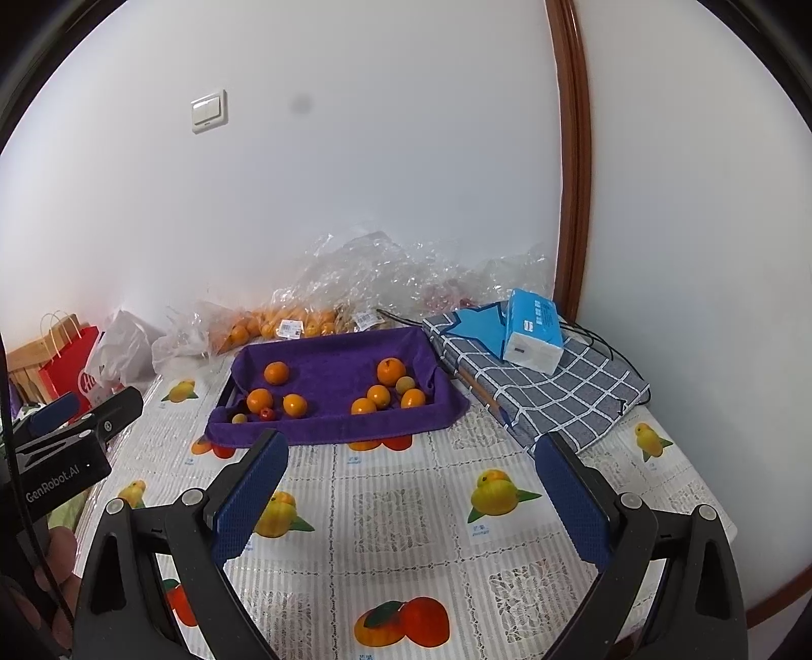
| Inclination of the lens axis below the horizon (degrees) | 29 degrees |
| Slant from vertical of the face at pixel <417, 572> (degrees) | 90 degrees |
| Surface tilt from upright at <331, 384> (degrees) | 88 degrees |
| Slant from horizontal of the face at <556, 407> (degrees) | 12 degrees |
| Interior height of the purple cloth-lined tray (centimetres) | 3.1 cm |
